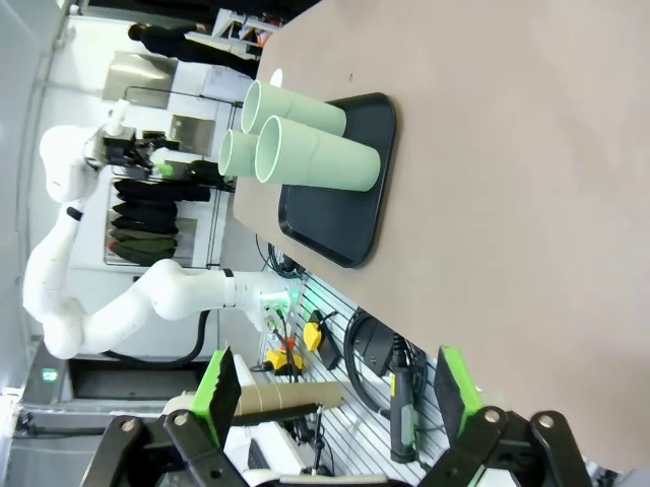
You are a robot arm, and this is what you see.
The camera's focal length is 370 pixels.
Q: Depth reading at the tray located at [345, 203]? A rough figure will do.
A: 58 cm or so.
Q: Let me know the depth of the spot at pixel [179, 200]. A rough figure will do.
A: About 380 cm.
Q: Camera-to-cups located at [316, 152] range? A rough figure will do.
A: That's 45 cm.
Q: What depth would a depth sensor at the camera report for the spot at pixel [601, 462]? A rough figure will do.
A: Depth: 21 cm.
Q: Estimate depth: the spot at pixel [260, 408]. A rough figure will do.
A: Roughly 70 cm from the viewpoint.
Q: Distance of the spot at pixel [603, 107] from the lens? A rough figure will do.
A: About 24 cm.
